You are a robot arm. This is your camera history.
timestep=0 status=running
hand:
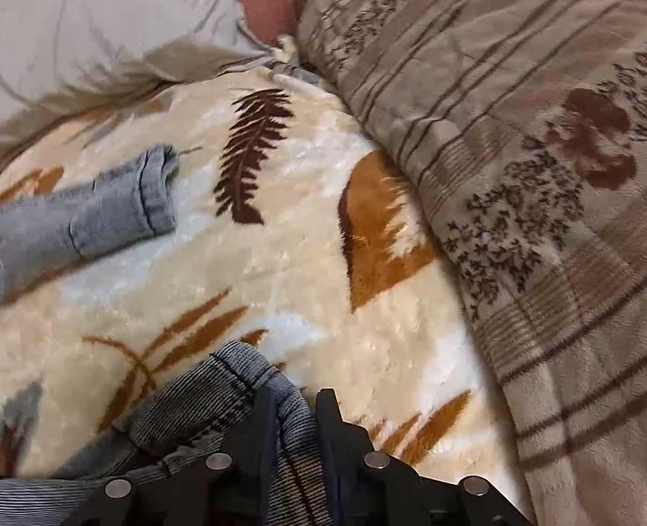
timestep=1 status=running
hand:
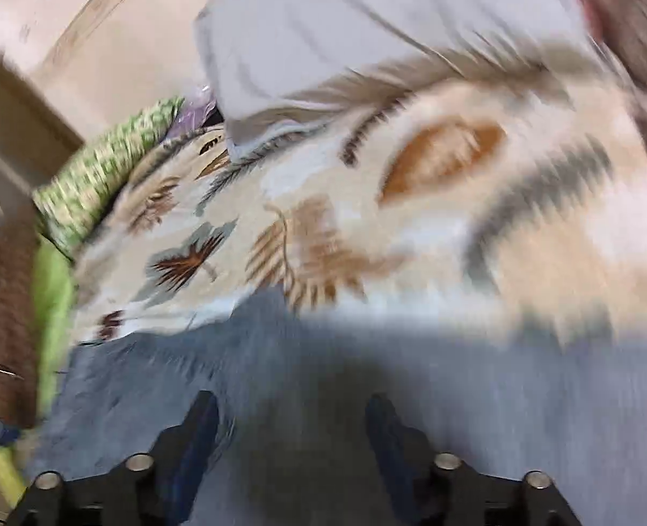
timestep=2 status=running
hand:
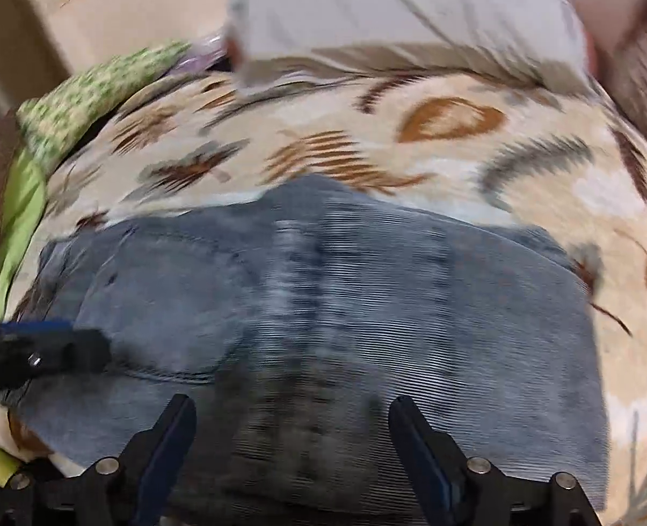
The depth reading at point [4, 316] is 247 mm.
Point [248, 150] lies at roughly 362 mm from the camera.
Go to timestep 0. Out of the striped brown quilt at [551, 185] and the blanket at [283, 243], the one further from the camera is the blanket.
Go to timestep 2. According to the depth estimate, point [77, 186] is 418 mm from the camera.
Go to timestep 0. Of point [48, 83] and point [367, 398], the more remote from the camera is point [48, 83].
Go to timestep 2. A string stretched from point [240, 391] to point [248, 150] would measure 290 mm.
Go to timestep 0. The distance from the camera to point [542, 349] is 110 mm.
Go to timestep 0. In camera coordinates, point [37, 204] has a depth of 170 mm.
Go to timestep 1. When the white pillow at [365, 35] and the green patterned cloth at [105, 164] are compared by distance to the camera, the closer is the white pillow.
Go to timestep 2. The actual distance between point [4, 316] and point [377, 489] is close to 420 mm.
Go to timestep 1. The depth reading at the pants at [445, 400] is 156 mm.
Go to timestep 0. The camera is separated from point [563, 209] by 116 mm.
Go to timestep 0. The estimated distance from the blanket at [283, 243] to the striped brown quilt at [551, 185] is 142 mm.
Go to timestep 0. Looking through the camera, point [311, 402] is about 124 mm away.
